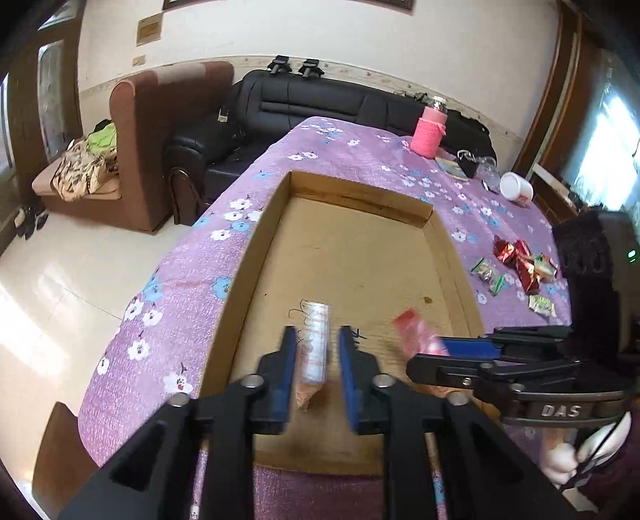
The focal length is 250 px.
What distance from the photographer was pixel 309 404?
5.83 inches

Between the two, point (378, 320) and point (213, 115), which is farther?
point (213, 115)

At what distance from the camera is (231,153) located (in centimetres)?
120.0

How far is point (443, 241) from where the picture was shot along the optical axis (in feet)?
0.907

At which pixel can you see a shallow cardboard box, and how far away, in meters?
[256,248], 0.208 meters

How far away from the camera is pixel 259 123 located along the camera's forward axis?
1308mm

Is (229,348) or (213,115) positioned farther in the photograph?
(213,115)

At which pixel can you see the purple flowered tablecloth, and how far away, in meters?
[188, 280], 0.194 meters

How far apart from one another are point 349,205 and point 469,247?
20.0 cm

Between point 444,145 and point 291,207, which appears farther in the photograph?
point 444,145

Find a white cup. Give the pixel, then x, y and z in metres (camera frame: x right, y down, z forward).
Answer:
(516, 188), at (0.583, -0.237, 0.519)

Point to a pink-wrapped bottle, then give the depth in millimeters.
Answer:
[428, 132], 551 millimeters

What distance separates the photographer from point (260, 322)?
7.36 inches

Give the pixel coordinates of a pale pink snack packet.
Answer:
[316,344]

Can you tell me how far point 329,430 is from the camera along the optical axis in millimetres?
138

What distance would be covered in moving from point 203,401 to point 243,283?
4.68 inches

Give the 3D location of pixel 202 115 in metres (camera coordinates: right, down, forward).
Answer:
(-0.719, -0.954, 1.181)

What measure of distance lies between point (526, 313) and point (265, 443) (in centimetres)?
36.6

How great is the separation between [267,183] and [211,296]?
0.196 metres

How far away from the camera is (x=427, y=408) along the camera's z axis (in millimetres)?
62

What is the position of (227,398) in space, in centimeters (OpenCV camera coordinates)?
(-2.9, 4.2, 6.8)

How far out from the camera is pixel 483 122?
132.5 cm
